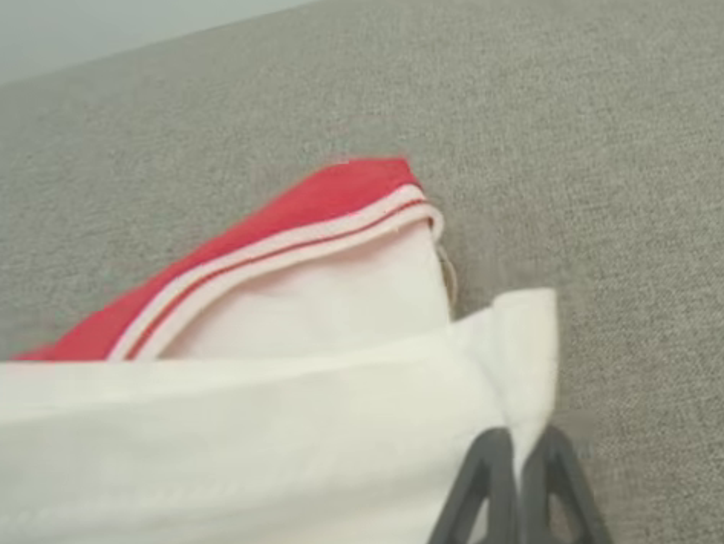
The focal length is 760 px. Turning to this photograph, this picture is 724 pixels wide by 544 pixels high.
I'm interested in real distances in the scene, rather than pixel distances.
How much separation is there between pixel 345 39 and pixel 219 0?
26.3cm

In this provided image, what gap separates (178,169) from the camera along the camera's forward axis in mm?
273

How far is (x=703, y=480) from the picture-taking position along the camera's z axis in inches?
4.96

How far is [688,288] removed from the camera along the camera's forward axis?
161 millimetres

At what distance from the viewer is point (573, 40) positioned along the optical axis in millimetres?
270

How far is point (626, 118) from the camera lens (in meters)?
0.220

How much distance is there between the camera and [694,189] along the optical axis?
0.187m

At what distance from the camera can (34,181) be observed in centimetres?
29.9

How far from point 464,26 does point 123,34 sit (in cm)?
34.2

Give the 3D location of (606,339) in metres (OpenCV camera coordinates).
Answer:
(0.053, 0.013, 0.158)

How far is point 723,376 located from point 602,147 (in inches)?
3.54

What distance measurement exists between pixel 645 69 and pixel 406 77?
0.083 meters

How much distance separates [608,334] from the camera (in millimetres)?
159

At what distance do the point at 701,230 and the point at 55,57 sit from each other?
0.522 metres

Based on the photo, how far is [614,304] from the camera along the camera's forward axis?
165 millimetres

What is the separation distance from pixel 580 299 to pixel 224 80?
203mm

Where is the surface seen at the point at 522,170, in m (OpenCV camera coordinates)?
(0.045, -0.029, 0.213)

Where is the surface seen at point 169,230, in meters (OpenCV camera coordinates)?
(-0.054, -0.011, 0.243)
